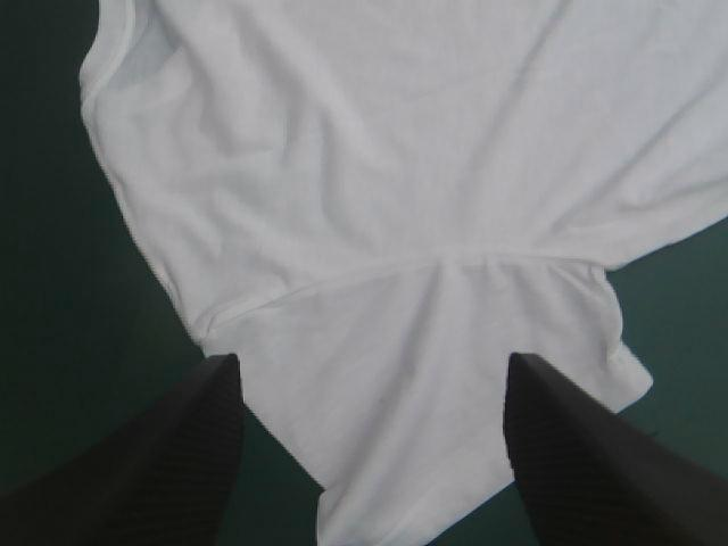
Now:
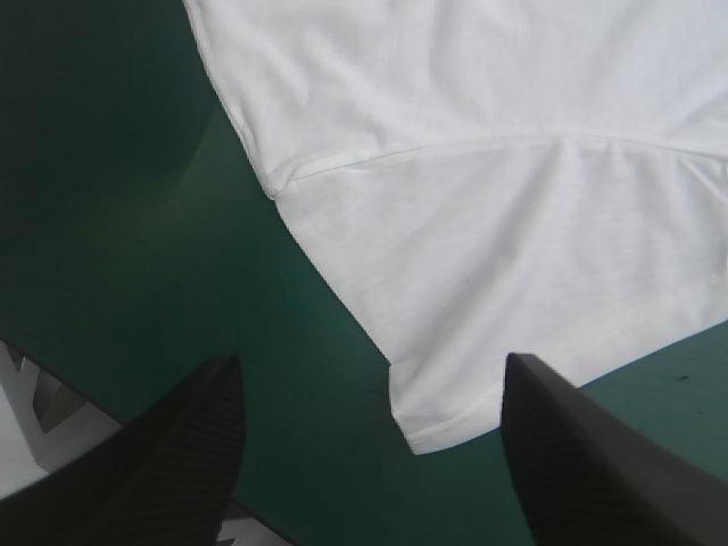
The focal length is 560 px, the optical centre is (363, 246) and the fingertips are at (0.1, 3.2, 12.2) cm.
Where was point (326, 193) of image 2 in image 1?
[245, 334]
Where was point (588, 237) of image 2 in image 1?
[483, 345]
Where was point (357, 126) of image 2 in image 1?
[266, 270]
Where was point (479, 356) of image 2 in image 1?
[398, 476]
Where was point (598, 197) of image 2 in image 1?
[486, 307]
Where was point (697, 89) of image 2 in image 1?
[556, 200]
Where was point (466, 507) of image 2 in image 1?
out of view
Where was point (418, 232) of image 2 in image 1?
[332, 359]
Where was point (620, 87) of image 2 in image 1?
[487, 207]
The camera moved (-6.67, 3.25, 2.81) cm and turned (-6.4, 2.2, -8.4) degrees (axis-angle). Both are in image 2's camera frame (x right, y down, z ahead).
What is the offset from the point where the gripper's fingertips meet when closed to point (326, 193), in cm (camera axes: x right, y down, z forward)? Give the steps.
Match in image 1: (245, 334)
Lens distortion: small
With the camera's turn undone = (245, 334) rotated by (6.4, -2.2, 8.4) degrees = (217, 252)
Disparity in x = 217 - 326 = -109 px
Pixels from centre = 217 - 363 = -146 px
Depth = (focal length × move right - pixels from centre × move ahead) / disparity = (560 × (-6.67) - (-146) × 2.81) / (-109) = (-3735.2 - (-410.26)) / (-109) = -3324.94 / (-109) = 30.5 cm
Right of the camera = (x - centre x) × depth / focal length = (326 - 363) × 30.5 / 560 = -2.0 cm
Down from the camera = (y - centre y) × depth / focal length = (193 - 246) × 30.5 / 560 = -2.9 cm
Offset = (right, down, depth) - fingertips = (-2.0, -2.9, 30.5) - (0.1, 3.2, 12.2) = (-2.1, -6.1, 18.3) cm
If I closed now, would that point be between the fingertips? no
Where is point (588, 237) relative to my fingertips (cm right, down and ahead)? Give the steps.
Match in image 1: (483, 345)
Lens distortion: small
With the camera's turn undone = (483, 345) rotated by (6.4, -2.2, 8.4) degrees = (448, 296)
Disparity in x = 448 - 588 = -140 px
Pixels from centre = 448 - 363 = 85 px
Depth = (focal length × move right - pixels from centre × move ahead) / disparity = (560 × (-6.67) - 85 × 2.81) / (-140) = (-3735.2 - 238.85) / (-140) = -3974.05 / (-140) = 28.4 cm
Right of the camera = (x - centre x) × depth / focal length = (588 - 363) × 28.4 / 560 = 11.4 cm
Down from the camera = (y - centre y) × depth / focal length = (237 - 246) × 28.4 / 560 = -0.5 cm
Offset = (right, down, depth) - fingertips = (11.4, -0.5, 28.4) - (0.1, 3.2, 12.2) = (11.3, -3.7, 16.2) cm
If I closed now, would that point be between the fingertips? no
